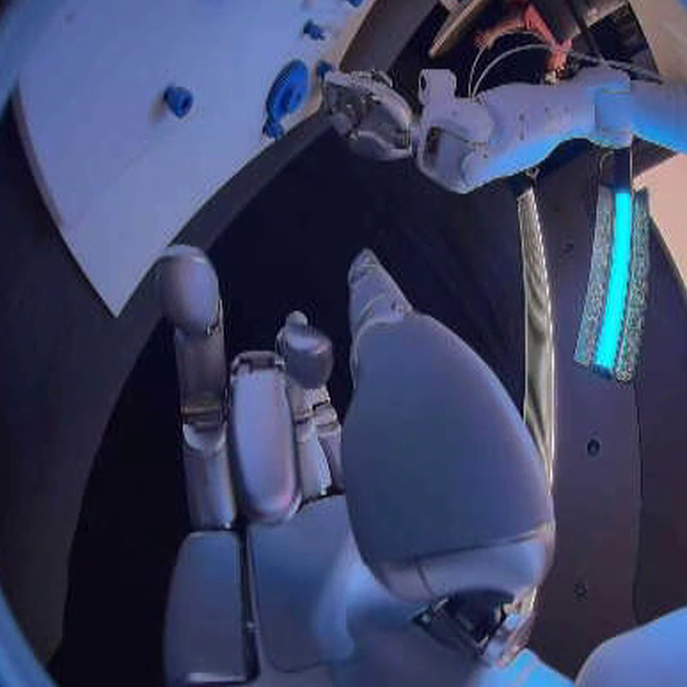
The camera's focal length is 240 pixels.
What's the distance from my viewpoint to the surface at (567,364)? In cm, please. about 120.5 cm
Give the depth of the surface at (252,150) relative to the camera. In cm, please. about 25.5 cm
Distance from camera: which is greater, the surface at (196,171) or the surface at (551,283)? the surface at (551,283)
Can you tell how far the surface at (194,142) is from the camera? In cm, please. about 15.1 cm
whats closer to the camera the surface at (187,126) or the surface at (551,199) the surface at (187,126)
What distance separates the surface at (194,142) from the surface at (187,126)? In cm, please. about 2.1 cm
How far does the surface at (551,199) sit from the surface at (196,171)? In cm, please. about 314.6 cm
